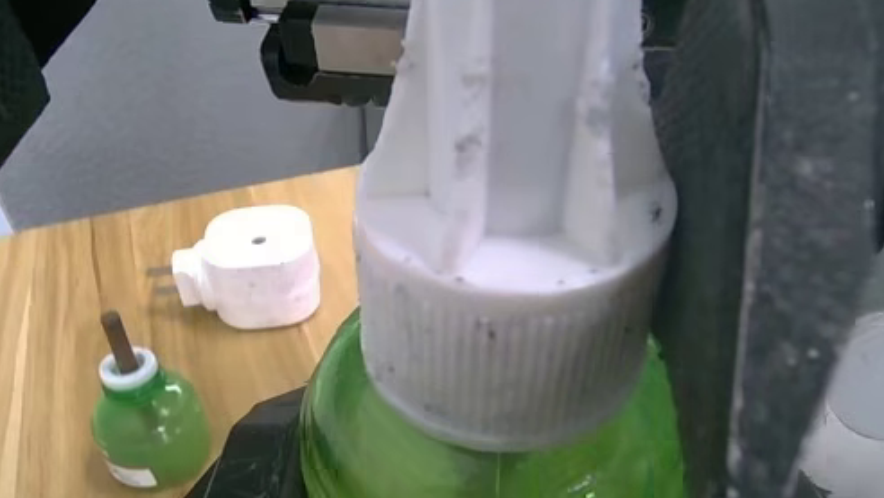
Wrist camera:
Input: The mosquito repellent heater — how wide is it in reality in cm?
Output: Approximately 7.4 centimetres.
